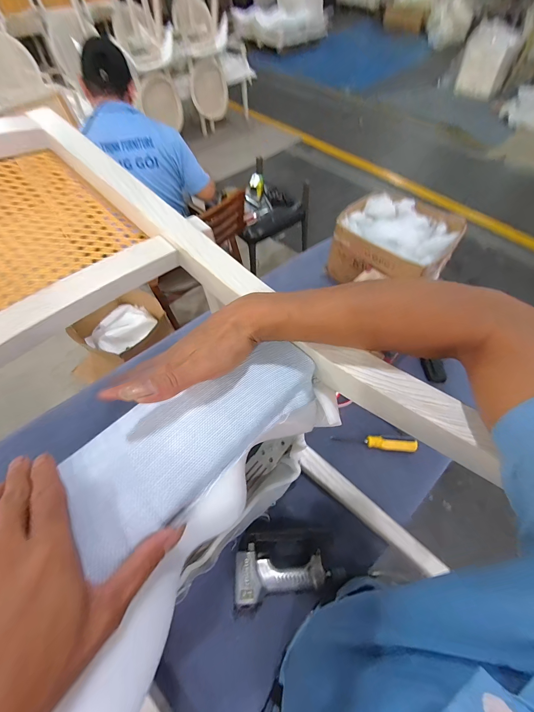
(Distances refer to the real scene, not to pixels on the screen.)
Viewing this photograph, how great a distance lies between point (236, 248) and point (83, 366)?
987 mm

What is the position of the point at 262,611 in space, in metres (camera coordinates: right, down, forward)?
(-0.008, 0.478, 0.557)

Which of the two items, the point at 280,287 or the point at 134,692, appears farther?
the point at 280,287

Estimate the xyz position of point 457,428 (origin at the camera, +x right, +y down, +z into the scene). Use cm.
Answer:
(15.7, 6.0, 24.5)

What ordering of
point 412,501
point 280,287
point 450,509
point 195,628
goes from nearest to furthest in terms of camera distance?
point 195,628
point 450,509
point 412,501
point 280,287

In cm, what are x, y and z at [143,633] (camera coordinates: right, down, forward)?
(-8.4, 18.8, 20.1)

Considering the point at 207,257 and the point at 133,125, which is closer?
the point at 207,257

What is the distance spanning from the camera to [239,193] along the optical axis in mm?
1326

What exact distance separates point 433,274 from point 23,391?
2083 mm

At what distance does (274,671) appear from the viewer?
522 millimetres

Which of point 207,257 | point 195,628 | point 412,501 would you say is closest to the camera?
point 207,257

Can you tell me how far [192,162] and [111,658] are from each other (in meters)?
1.527

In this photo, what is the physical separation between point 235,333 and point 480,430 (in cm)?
21.4

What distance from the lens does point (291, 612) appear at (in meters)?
0.558

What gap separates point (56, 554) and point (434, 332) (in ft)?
1.028

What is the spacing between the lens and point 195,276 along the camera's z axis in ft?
1.234

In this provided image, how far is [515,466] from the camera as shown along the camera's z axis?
0.205 meters

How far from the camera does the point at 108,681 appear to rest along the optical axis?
186 millimetres

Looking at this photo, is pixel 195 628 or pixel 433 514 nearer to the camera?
pixel 195 628

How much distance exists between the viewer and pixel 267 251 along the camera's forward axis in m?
2.220

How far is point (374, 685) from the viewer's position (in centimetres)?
23.4

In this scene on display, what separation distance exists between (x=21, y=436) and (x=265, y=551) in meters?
0.635

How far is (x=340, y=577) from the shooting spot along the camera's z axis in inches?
22.45
